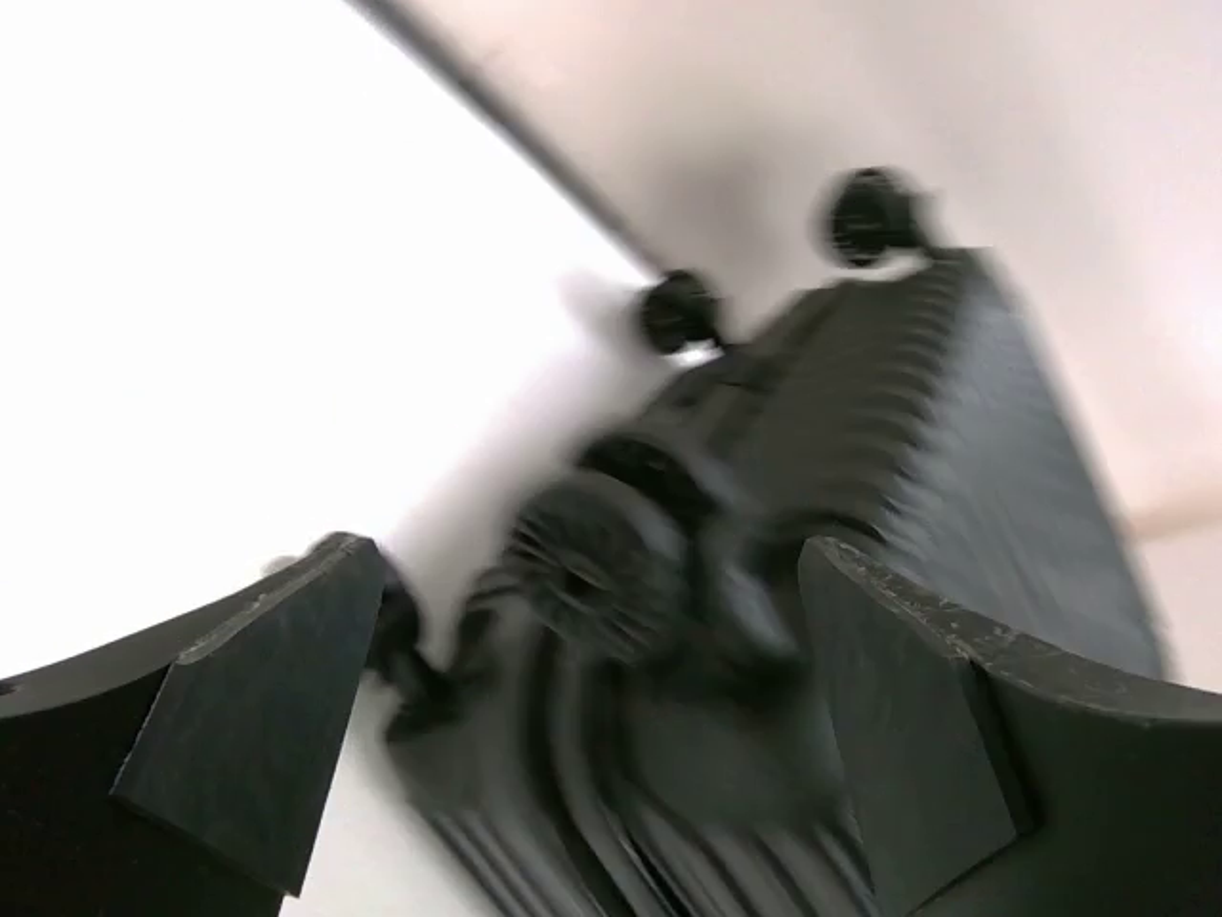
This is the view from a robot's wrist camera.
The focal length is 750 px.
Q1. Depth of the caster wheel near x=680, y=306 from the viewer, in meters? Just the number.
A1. 0.516

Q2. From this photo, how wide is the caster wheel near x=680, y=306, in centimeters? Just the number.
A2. 5.5

